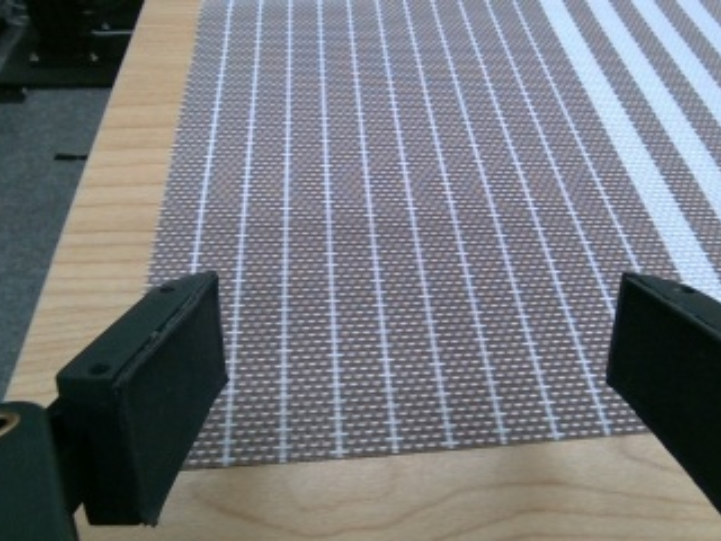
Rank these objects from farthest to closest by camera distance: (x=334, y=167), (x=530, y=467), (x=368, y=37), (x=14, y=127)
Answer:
(x=14, y=127), (x=368, y=37), (x=334, y=167), (x=530, y=467)

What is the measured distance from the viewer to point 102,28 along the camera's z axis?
50.97 inches

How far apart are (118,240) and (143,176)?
0.025 metres

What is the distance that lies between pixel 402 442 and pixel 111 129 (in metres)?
0.141

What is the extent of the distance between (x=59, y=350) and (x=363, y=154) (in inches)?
4.11

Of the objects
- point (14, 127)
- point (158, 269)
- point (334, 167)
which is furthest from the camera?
point (14, 127)

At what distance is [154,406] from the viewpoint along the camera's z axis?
0.229 feet

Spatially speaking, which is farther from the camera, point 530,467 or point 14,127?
point 14,127

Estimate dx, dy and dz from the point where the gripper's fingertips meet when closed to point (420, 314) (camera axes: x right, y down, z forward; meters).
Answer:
(0.003, 0.004, 0.018)

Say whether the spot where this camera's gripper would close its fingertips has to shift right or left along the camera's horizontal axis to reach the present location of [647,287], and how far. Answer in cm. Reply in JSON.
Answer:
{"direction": "right", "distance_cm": 3.8}

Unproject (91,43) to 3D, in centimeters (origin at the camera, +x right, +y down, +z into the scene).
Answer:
(-68.4, -57.6, 125.5)

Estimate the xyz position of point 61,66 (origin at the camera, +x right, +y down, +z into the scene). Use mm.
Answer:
(-729, -499, 1208)

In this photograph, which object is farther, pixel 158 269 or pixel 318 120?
pixel 318 120

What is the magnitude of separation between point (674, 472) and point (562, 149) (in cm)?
10.5

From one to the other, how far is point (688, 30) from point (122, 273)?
0.249 metres

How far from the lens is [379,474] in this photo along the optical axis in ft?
0.358

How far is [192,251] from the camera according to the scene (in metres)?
0.141

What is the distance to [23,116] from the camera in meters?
1.119

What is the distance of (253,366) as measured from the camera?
0.402 ft

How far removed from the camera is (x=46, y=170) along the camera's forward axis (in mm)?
1028

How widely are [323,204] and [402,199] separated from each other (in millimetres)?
25

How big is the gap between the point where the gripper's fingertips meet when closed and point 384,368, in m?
0.021

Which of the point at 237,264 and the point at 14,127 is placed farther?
the point at 14,127

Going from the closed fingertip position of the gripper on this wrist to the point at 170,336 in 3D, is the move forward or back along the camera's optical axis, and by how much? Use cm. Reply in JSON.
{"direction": "back", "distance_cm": 3.9}

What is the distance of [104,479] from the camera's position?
65mm

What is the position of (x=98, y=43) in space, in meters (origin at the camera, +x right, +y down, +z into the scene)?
(-0.670, -0.580, 1.262)

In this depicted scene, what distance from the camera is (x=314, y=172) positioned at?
15.9 cm
